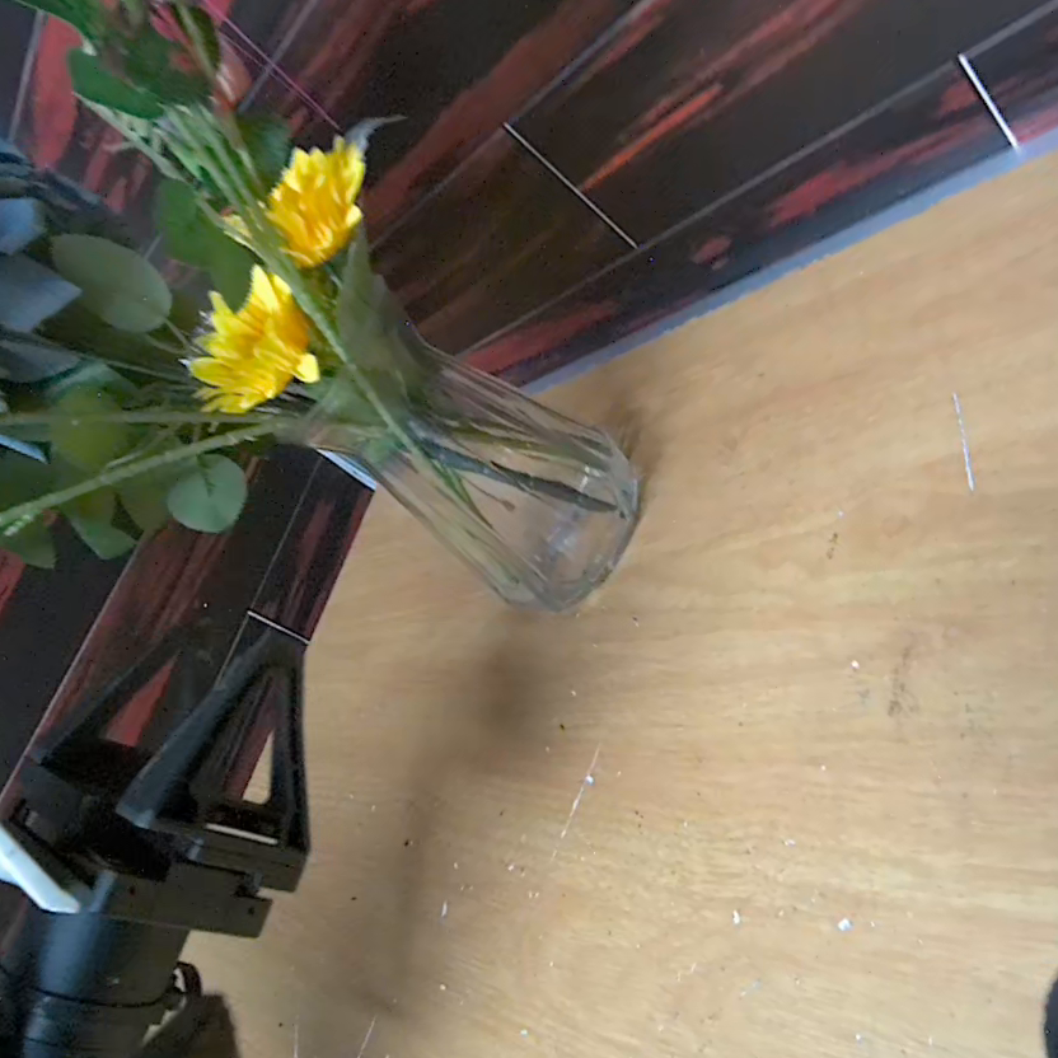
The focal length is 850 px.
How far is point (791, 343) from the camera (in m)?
0.47
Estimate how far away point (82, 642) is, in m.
0.73
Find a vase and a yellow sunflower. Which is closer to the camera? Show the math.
Vase: at (522, 482), depth ≈ 45.3 cm
Yellow sunflower: at (258, 345), depth ≈ 38.4 cm
Comparison: 38.4 < 45.3
Closer to the camera: yellow sunflower
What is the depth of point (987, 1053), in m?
0.24
